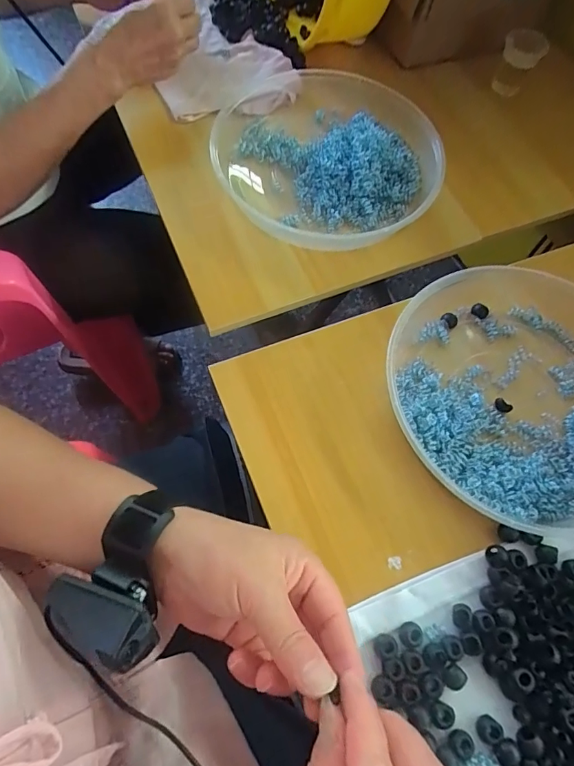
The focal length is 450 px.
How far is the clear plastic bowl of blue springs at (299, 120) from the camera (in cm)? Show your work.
Opposite edges: (209, 157), (445, 158)
Physical span ≈ 25.2 cm
Span in pixels = sqrt((445 - 209)^2 + (158 - 157)^2) = 236 px
Depth = focal length * physical span / span in pixels = 450 * 25.2 / 236 = 48.1 cm
